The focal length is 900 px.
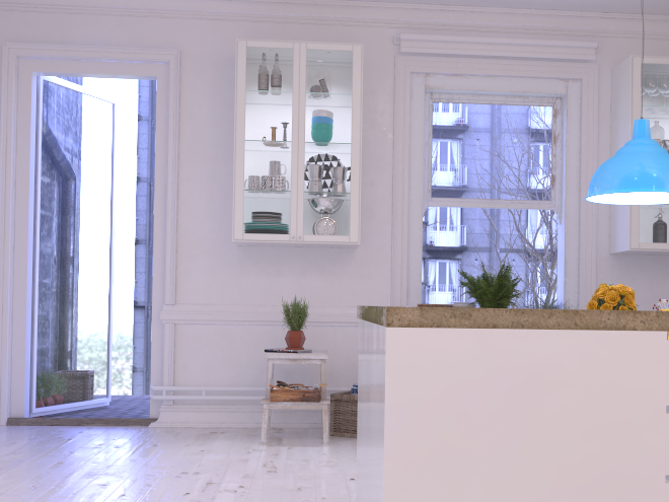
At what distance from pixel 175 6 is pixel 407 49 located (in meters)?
1.61

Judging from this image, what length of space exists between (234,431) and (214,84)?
236cm

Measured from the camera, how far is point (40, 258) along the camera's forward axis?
255 inches

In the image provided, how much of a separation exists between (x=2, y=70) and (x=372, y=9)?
252cm

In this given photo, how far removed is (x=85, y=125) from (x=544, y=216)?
4214 mm

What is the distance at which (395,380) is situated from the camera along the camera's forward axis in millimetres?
1944

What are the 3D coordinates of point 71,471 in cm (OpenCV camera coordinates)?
(-130, 109, 448)

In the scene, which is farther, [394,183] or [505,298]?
[394,183]

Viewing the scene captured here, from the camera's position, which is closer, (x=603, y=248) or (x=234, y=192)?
(x=234, y=192)

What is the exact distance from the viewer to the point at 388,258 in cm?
624

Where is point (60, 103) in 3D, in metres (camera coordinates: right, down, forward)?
(-1.98, -1.06, 6.69)

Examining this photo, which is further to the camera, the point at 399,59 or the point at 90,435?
the point at 399,59

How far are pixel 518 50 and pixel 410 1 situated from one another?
2.71 ft

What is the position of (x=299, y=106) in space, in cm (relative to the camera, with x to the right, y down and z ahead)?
(-22, -93, 588)

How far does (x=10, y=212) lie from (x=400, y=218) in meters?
2.63

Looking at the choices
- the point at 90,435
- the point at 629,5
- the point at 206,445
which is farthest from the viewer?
the point at 629,5

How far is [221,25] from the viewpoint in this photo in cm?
630

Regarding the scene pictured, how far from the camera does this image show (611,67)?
6370 mm

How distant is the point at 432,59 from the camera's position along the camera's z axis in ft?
20.7

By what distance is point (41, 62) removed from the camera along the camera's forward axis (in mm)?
6299

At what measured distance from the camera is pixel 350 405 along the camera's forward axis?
5.88m

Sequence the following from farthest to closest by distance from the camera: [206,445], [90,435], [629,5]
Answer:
[629,5]
[90,435]
[206,445]

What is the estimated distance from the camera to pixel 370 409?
2.37 m
